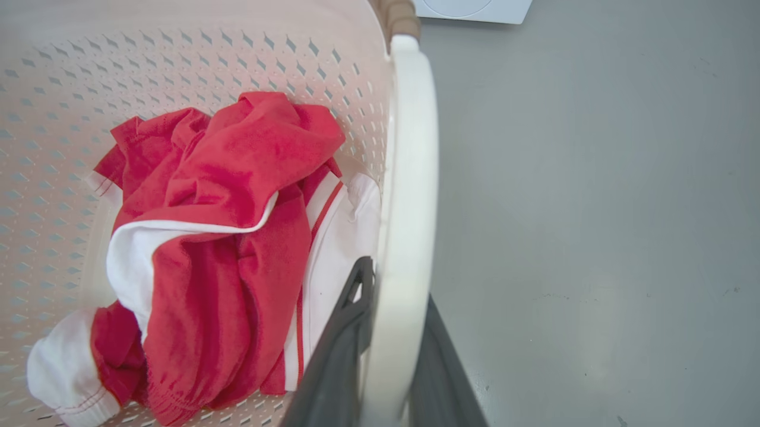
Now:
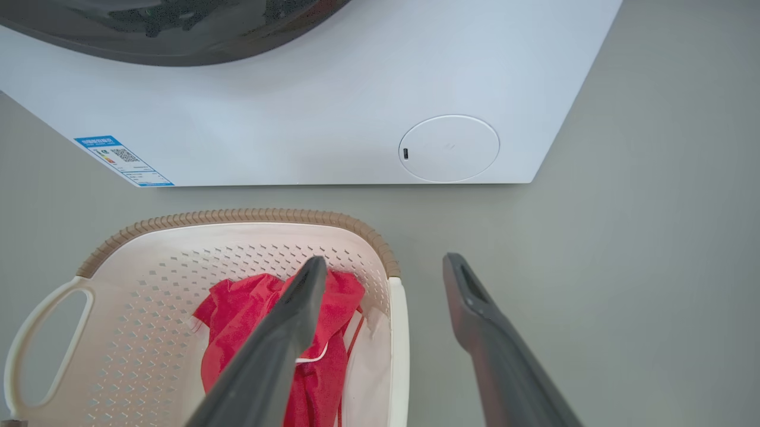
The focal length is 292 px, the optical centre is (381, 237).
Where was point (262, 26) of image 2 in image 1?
out of view
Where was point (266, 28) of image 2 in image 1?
out of view
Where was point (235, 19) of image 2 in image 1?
out of view
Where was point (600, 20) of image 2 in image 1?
out of view
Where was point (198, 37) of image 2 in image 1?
out of view
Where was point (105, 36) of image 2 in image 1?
out of view
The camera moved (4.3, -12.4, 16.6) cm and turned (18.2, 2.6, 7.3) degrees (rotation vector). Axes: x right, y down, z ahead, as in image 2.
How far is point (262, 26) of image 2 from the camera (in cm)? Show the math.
Match in image 1: out of view, so can't triangulate
Depth ≈ 22.7 cm
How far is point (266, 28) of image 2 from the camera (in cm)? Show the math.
Match in image 1: out of view, so can't triangulate
Depth ≈ 22.7 cm
